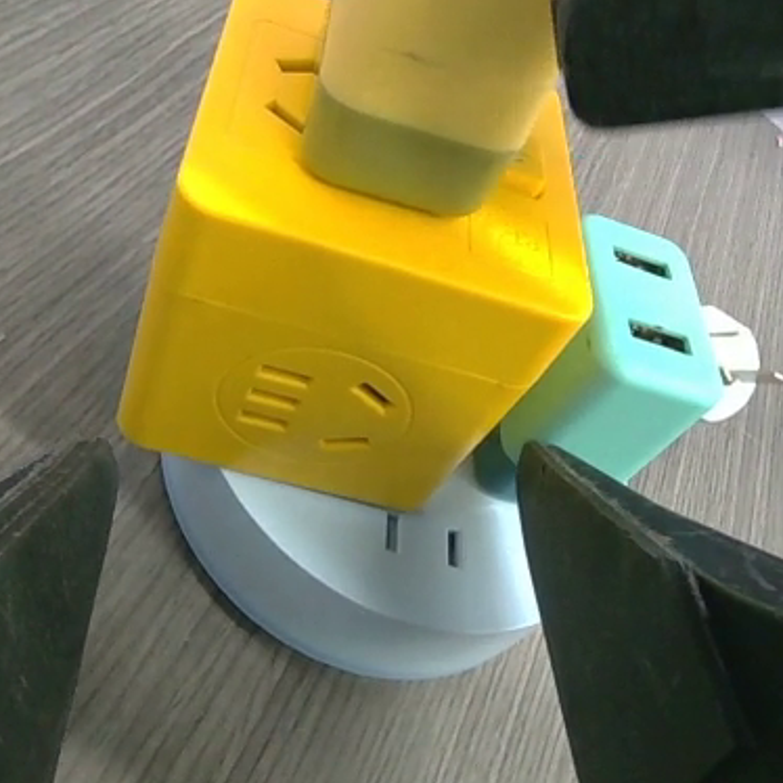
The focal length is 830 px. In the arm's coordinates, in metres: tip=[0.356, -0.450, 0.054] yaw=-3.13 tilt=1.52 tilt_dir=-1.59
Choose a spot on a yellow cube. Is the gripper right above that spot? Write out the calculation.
Yellow cube: pixel (338, 340)
Going straight down, the gripper lands at: (314, 465)
Error right in the picture ≈ -0.013 m (measured parallel to the ground, though from here the point appears right of the landing spot)
Error up in the picture ≈ -0.002 m
Picture right, in the arm's axes = (cos(yaw), sin(yaw)) = (cos(-3.13), sin(-3.13)) = (-1.000, -0.012)
Picture up, in the arm's axes = (-sin(yaw), cos(yaw)) = (0.012, -1.000)
Move = error right × picture right + error up × picture up = -0.013 × (-1.000, -0.012) + (-0.002) × (0.012, -1.000) = (0.013, 0.002) m
Goal = tip + move = (0.356, -0.450) + (0.013, 0.002) = (0.369, -0.448) m
Length of the move = √(0.013² + 0.002²) = 0.013 m
Lined up (within 0.02 m)? 0.013 < 0.02, so yes
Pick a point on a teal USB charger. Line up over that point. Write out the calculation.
Teal USB charger: pixel (635, 379)
Going straight down, the gripper lands at: (314, 465)
Error right in the picture ≈ 0.038 m
Error up in the picture ≈ 0.004 m
Picture right, in the arm's axes = (cos(yaw), sin(yaw)) = (cos(-3.13), sin(-3.13)) = (-1.000, -0.012)
Picture up, in the arm's axes = (-sin(yaw), cos(yaw)) = (0.012, -1.000)
Move = error right × picture right + error up × picture up = 0.038 × (-1.000, -0.012) + 0.004 × (0.012, -1.000) = (-0.038, -0.004) m
Goal = tip + move = (0.356, -0.450) + (-0.038, -0.004) = (0.318, -0.454) m
Length of the move = √((-0.038)² + (-0.004)²) = 0.038 m
Lined up before the move (within 0.02 m)? 0.038 ≥ 0.02, so no
